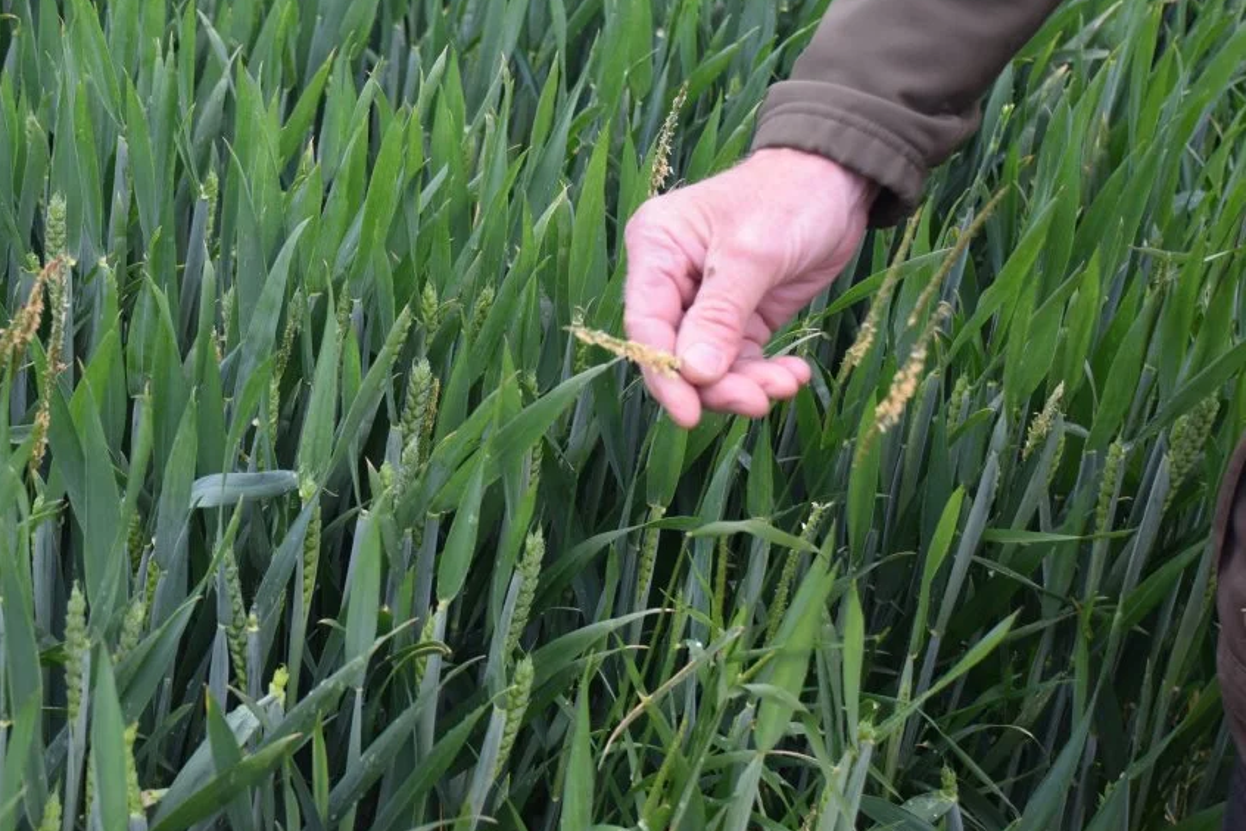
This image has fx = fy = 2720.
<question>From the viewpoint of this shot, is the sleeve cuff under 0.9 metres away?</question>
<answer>No.</answer>
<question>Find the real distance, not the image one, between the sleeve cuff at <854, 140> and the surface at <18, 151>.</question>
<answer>0.55 metres.</answer>
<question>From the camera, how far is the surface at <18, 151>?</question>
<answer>1.76 metres.</answer>
